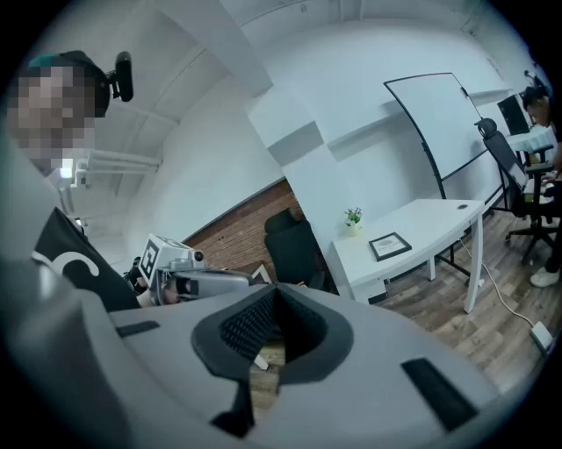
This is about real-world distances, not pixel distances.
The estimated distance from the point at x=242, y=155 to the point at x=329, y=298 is one hundred thirty-nine centimetres.
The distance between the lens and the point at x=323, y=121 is ninety-four centimetres.
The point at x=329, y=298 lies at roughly eight centimetres from the camera.
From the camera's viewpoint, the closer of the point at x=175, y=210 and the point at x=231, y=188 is the point at x=231, y=188.
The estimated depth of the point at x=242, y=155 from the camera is one hundred twenty-one centimetres.
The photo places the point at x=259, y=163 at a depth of one hundred eighteen centimetres.
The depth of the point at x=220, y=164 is one hundred twenty-nine centimetres.
